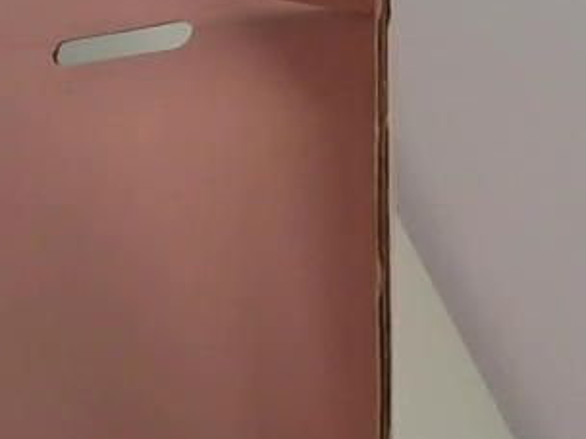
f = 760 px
Let me check the distance from the surface at x=222, y=376 to the surface at x=438, y=328. (Unit: centimetres) -> It comes to 37.7cm.
How far is the surface at x=239, y=70 from me, looking through this camera (centimetres)? -> Looks like 13.4cm.
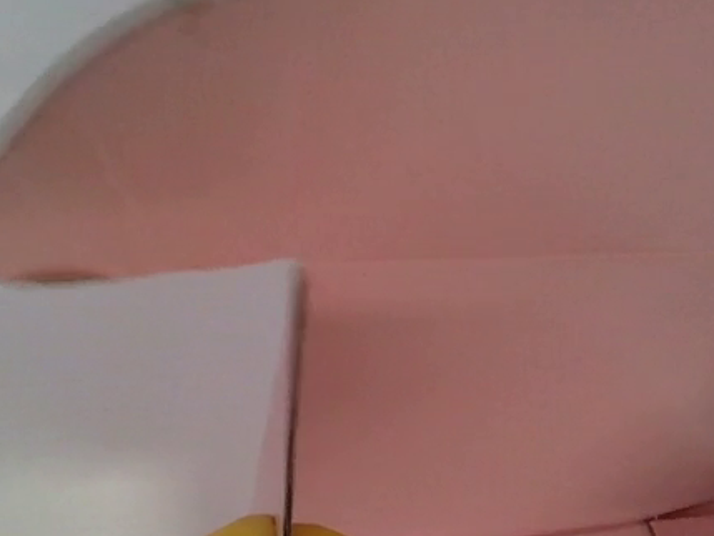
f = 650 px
Let me check the distance from the surface at x=183, y=340 to the surface at x=421, y=115. (Unit: centimetres) -> It comes to 13.8cm.
How far is the surface at x=222, y=97 from me, looking through this camera (centimetres)? -> Looks like 8.3cm.
